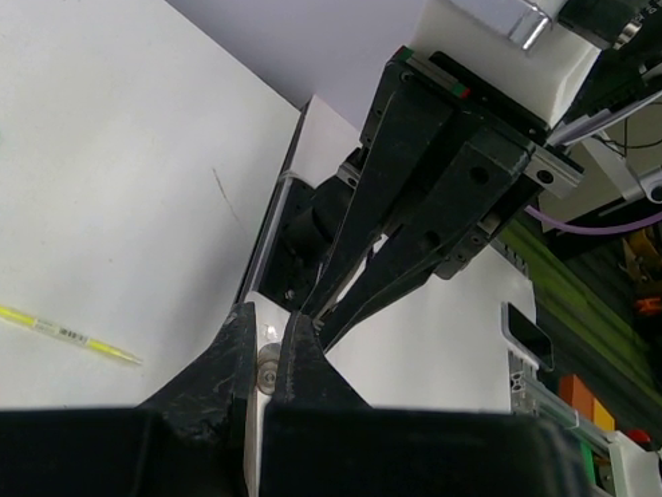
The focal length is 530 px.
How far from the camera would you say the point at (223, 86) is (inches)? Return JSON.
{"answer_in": 28.4}
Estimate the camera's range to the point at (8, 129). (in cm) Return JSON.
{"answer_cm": 48.5}
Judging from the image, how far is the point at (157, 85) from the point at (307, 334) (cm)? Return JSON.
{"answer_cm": 60.2}
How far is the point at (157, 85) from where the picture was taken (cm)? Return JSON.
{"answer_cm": 63.9}
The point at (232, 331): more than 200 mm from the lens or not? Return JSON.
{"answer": false}
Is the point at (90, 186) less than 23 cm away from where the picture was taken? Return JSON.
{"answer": false}
